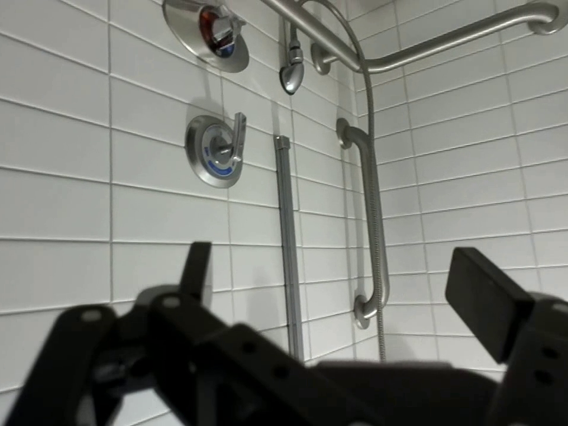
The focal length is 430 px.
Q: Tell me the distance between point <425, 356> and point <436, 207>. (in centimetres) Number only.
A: 35.7
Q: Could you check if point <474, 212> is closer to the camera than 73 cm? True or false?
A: false
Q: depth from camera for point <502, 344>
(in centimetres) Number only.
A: 13.3
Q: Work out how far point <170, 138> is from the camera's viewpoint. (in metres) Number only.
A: 0.638
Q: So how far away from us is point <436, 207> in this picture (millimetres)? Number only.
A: 1075
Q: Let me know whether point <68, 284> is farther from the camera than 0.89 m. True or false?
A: false
